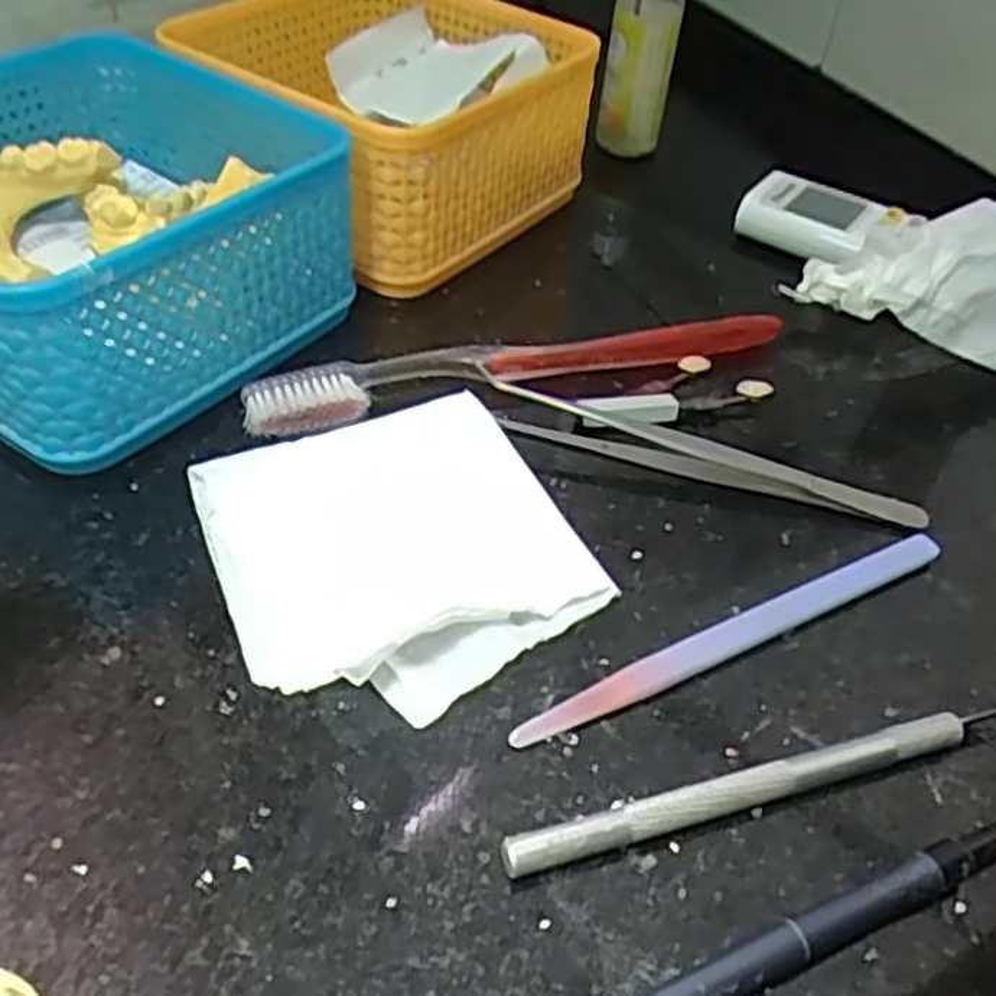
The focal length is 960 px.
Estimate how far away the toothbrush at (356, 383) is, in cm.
31.9
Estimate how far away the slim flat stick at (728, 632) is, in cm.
25.3
